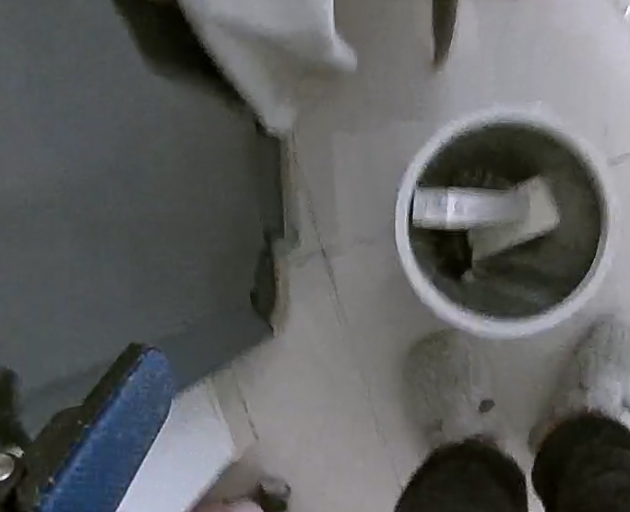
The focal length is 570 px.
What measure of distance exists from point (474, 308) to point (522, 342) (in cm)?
25.3

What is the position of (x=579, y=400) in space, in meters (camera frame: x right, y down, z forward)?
(0.374, 0.221, 0.743)

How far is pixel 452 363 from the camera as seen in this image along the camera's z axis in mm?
791

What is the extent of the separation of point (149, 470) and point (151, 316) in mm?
224

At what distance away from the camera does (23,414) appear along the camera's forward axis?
0.328 metres

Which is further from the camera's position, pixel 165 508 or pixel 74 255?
pixel 165 508

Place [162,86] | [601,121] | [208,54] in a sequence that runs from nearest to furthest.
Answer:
[162,86], [208,54], [601,121]

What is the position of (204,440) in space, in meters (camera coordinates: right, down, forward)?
(-0.160, 0.261, 0.764)

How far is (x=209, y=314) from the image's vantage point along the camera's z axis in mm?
640

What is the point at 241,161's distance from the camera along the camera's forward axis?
71.9 centimetres

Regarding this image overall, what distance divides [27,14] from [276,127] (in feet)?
1.712

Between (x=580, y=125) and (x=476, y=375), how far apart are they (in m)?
0.410

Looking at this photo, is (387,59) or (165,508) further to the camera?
(387,59)

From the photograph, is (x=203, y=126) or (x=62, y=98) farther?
(x=203, y=126)

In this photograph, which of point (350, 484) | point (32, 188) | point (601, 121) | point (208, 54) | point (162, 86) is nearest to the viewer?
point (32, 188)

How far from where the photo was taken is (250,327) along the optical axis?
0.734 m

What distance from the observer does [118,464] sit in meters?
0.093

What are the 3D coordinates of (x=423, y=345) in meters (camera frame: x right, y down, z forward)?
(0.160, 0.136, 0.833)

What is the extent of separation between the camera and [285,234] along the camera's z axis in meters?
0.855

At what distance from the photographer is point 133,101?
45.7 centimetres

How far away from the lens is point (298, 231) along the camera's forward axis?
2.866 feet

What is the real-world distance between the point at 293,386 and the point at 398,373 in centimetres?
16.7

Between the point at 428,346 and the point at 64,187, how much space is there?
592 mm
